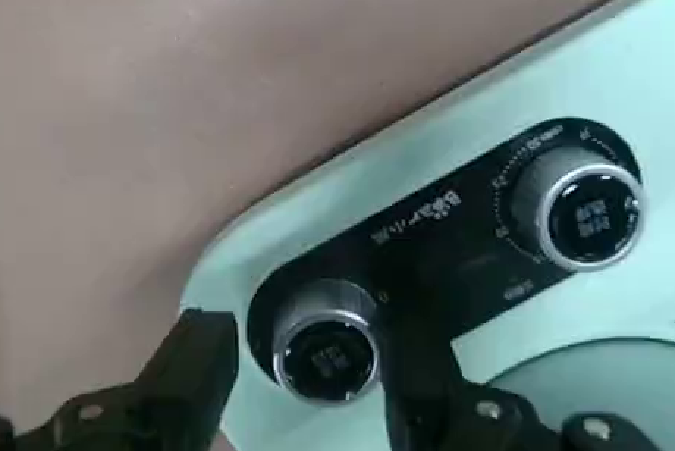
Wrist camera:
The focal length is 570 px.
**What gripper opening do I need for the smaller silver knob located at [577, 204]?**
1.5 inches

